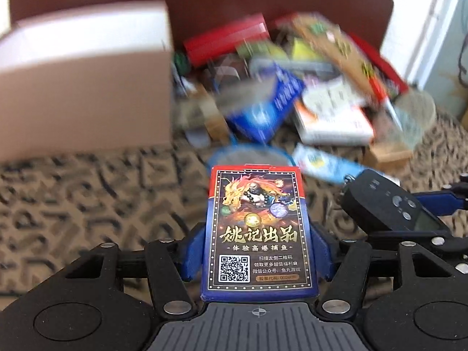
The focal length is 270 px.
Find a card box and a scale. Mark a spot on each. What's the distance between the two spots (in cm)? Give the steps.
Card box: pixel (258, 231), depth ≈ 13.3 cm
Scale: pixel (387, 203), depth ≈ 15.2 cm
Offset across the image ≈ 8.0 cm
Depth offset = 15.2 - 13.3 = 1.9 cm
Distance = sqrt(offset across the image^2 + depth offset^2) = sqrt(8.0^2 + 1.9^2) = 8.2 cm
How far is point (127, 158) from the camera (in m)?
0.272
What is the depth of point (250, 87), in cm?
27.4
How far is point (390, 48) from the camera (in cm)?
67.1
